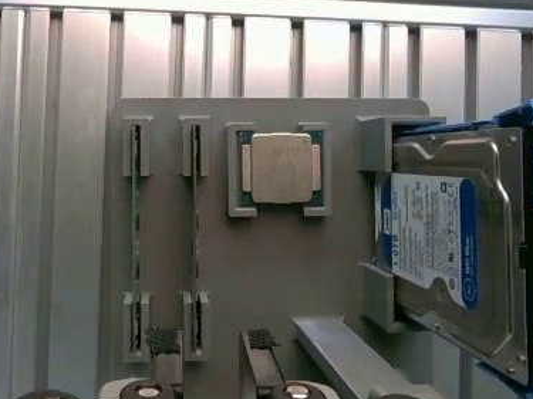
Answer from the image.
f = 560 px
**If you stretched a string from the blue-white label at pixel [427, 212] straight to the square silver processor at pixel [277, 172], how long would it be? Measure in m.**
0.091 m

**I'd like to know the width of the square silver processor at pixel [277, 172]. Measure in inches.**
1.7 in

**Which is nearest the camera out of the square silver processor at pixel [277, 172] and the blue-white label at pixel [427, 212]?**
The blue-white label

